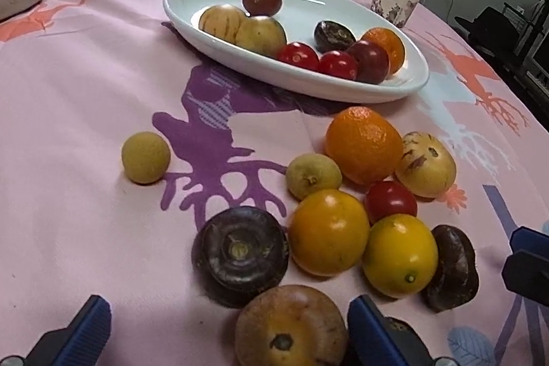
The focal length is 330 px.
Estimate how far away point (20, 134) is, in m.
0.174
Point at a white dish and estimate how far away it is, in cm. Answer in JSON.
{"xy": [304, 5], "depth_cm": 33.7}
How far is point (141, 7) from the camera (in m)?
0.291
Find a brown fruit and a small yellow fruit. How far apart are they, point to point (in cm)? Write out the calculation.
Brown fruit: pixel (292, 333), depth: about 10.3 cm
Small yellow fruit: pixel (145, 156), depth: about 15.8 cm
Offset in the image plane: about 9.1 cm
Depth offset = 15.8 - 10.3 = 5.5 cm
Total distance = sqrt(offset in the image plane^2 + depth offset^2) = sqrt(9.1^2 + 5.5^2) = 10.6 cm
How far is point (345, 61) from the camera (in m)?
0.214
